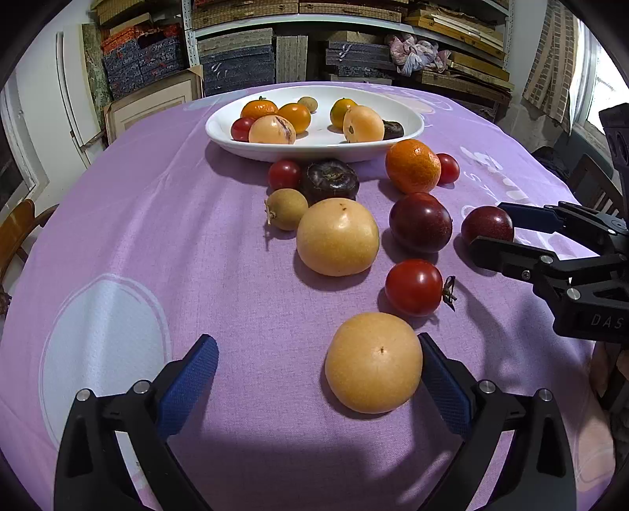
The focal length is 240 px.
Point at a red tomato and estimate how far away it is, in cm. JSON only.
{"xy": [413, 286], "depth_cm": 10.9}
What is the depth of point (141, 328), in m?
0.12
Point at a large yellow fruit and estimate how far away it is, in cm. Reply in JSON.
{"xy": [337, 233], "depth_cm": 11.7}
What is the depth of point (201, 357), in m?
0.09
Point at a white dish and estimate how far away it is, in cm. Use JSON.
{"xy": [389, 109], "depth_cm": 27.9}
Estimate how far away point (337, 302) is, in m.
0.13
